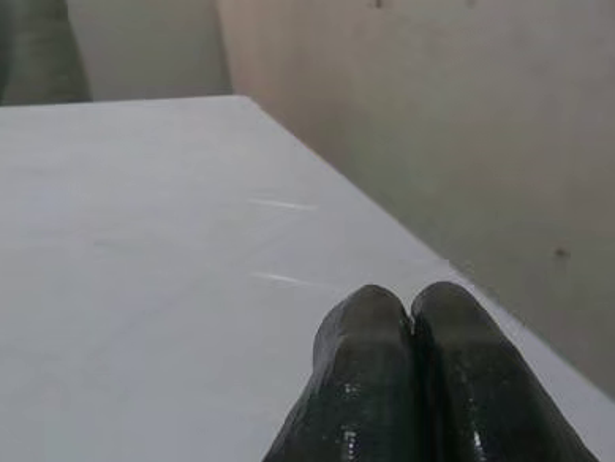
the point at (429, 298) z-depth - 92 mm
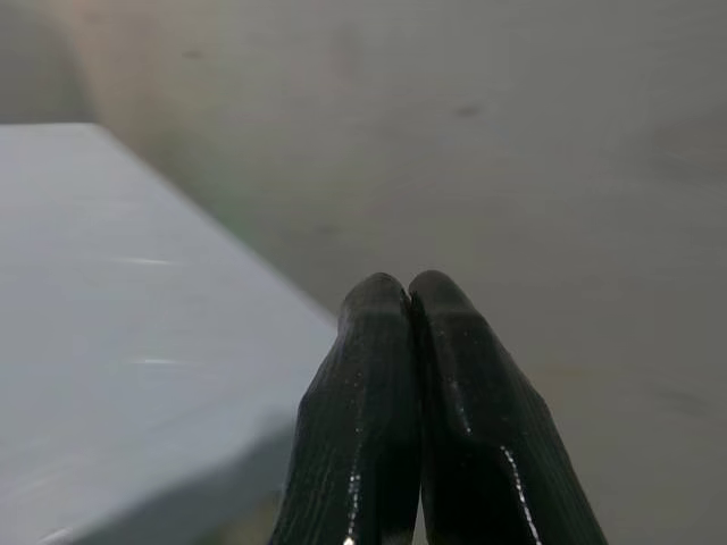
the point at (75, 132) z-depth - 781 mm
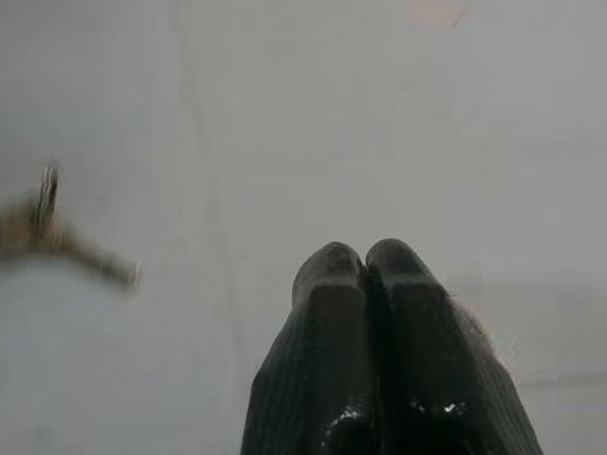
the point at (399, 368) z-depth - 63 mm
